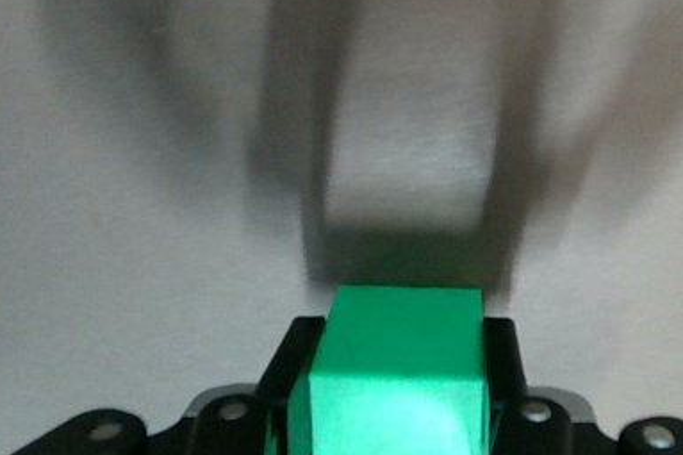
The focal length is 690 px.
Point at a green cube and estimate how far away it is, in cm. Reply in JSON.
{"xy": [400, 402], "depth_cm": 12.8}
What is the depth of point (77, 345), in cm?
18.1
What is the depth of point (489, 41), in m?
0.138
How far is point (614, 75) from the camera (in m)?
0.139
